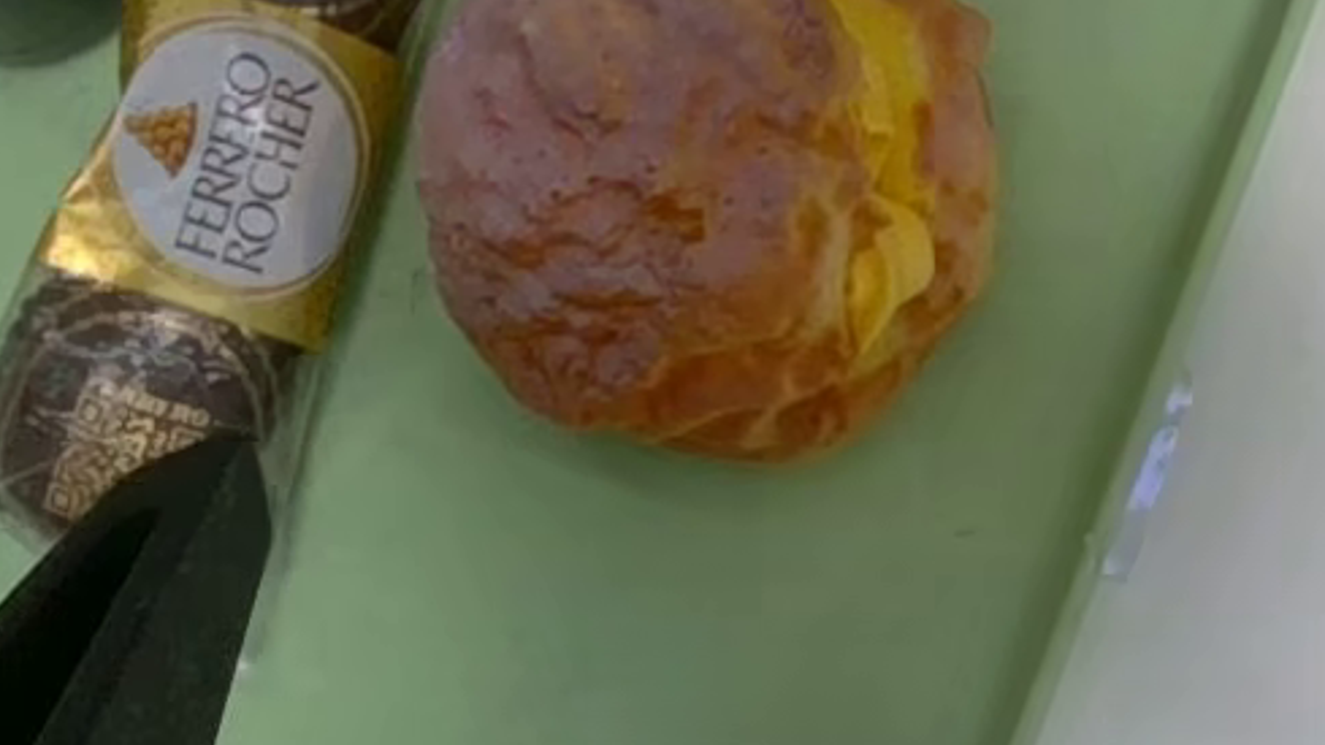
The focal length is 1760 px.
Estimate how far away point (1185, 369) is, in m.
0.248
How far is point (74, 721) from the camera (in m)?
0.089
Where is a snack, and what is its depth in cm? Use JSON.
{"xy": [708, 161], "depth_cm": 20.0}
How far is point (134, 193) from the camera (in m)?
0.231
